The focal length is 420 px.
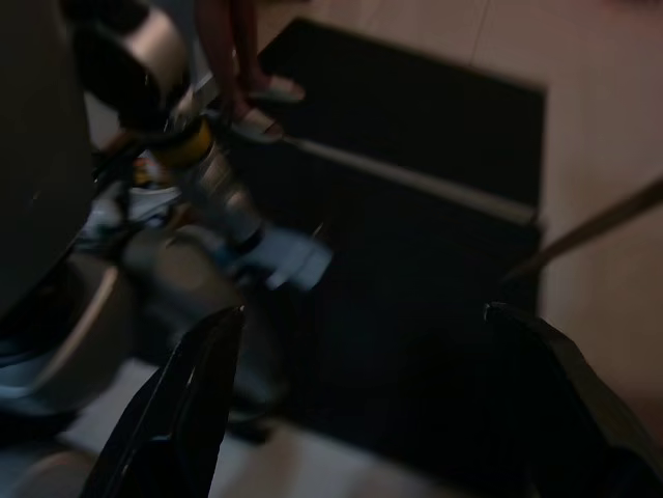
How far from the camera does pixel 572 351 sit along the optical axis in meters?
0.082

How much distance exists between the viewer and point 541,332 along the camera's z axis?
8.8cm

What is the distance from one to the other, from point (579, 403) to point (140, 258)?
0.344m

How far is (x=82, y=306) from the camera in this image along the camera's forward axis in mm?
271

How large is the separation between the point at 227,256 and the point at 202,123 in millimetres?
192

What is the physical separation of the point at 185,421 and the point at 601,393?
73mm

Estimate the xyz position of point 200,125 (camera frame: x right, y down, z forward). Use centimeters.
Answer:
(-11.2, -10.2, 35.8)

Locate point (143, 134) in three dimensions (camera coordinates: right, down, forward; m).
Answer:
(-0.148, -0.087, 0.328)

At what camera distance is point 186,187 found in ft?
1.307

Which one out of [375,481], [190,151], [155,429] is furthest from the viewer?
[375,481]

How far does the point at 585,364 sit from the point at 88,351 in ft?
0.936

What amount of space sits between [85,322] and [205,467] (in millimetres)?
229

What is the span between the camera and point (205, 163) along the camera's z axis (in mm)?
384

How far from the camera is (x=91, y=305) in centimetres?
27.6

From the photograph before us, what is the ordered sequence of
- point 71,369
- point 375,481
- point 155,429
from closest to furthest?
point 155,429, point 71,369, point 375,481

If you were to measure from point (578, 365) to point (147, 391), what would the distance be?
80 millimetres

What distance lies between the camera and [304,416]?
2.783 ft

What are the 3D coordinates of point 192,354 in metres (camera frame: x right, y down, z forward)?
(-0.028, 0.022, 0.085)

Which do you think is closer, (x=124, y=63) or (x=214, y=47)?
(x=124, y=63)

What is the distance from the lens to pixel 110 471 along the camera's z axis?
2.47 inches

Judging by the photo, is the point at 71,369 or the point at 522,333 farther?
the point at 71,369

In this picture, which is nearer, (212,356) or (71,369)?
(212,356)

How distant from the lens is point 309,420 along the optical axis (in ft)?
2.783
